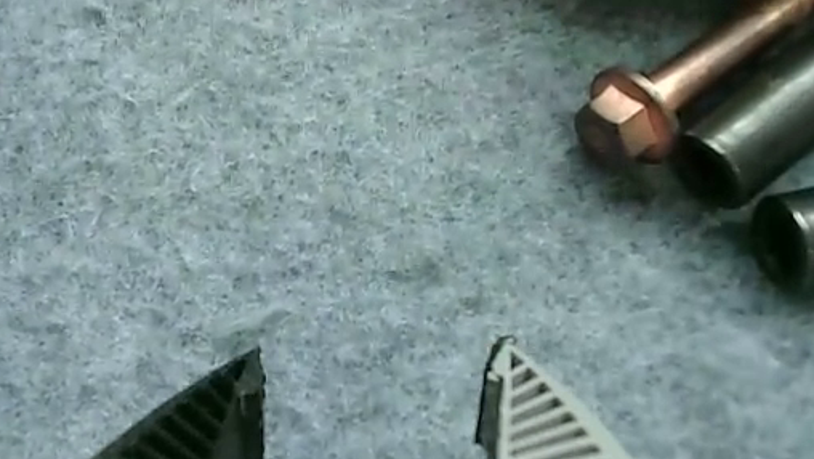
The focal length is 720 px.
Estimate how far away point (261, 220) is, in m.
0.155
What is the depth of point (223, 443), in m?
0.109
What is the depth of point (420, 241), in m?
0.149
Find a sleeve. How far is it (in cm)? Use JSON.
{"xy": [761, 134], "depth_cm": 12.8}
